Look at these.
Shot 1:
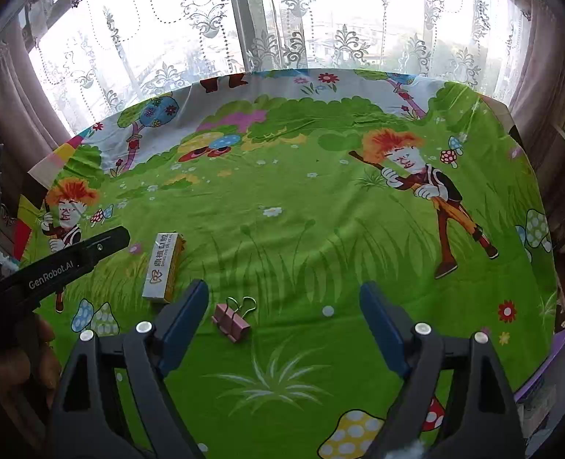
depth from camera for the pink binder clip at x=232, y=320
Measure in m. Approximately 0.174 m.
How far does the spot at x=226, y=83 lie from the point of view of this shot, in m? I'd say 0.399 m.
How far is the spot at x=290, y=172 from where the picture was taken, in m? Approximately 0.288 m.
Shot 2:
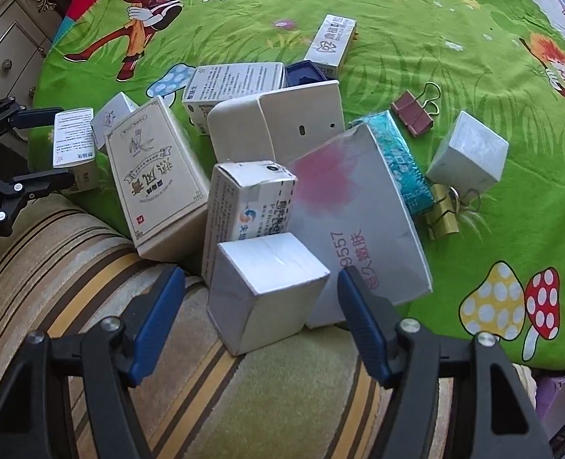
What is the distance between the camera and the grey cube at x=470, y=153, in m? I'd say 0.132 m.
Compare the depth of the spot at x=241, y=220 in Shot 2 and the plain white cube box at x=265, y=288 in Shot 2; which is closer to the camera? Going with the plain white cube box at x=265, y=288 in Shot 2.
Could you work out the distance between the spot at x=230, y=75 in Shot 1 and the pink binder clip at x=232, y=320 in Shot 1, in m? Straight line: 0.475 m.
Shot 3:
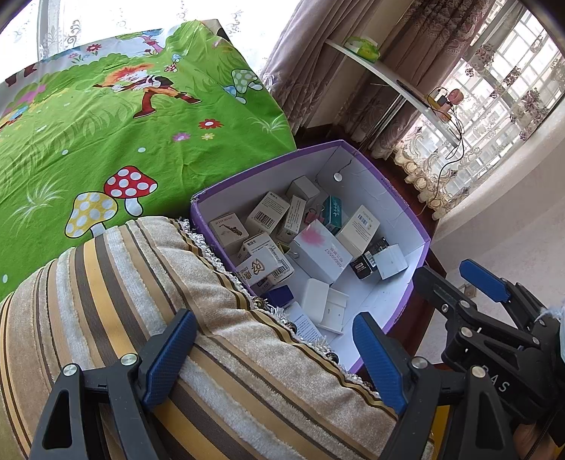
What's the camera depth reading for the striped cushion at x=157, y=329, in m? About 0.087 m.
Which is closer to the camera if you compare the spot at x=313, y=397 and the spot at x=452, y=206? Closer: the spot at x=313, y=397
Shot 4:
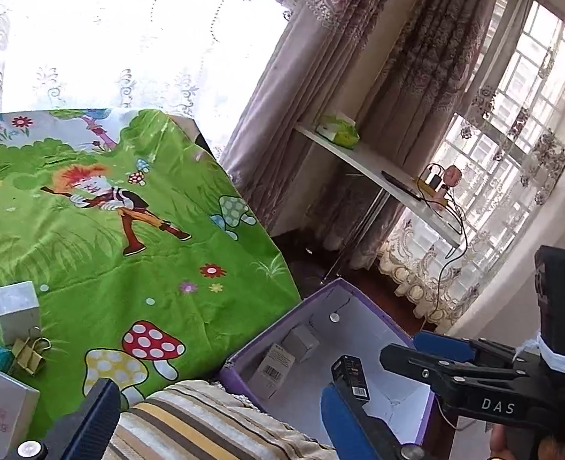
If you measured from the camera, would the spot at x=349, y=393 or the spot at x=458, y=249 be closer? The nearer one is the spot at x=349, y=393.
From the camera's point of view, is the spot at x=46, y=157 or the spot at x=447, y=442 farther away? Looks like the spot at x=447, y=442.
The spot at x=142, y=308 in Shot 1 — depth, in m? Close to 0.199 m.
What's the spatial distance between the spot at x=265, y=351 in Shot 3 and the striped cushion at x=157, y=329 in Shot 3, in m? I get 0.051 m.
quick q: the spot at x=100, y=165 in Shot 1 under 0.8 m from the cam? yes
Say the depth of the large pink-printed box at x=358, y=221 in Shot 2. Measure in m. The camera is 0.126 m from the large pink-printed box at x=358, y=221 in Shot 2.
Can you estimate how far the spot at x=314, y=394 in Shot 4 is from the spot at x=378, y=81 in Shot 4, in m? My estimate is 1.501 m.
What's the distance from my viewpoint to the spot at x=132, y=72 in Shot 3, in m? Its depth is about 0.330 m.
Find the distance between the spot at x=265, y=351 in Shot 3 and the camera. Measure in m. The camera is 0.095 m from the spot at x=265, y=351 in Shot 3.
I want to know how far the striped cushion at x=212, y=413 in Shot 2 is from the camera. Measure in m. I'd estimate 0.097 m.
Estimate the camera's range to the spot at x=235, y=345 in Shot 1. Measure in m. Depth: 0.174 m.
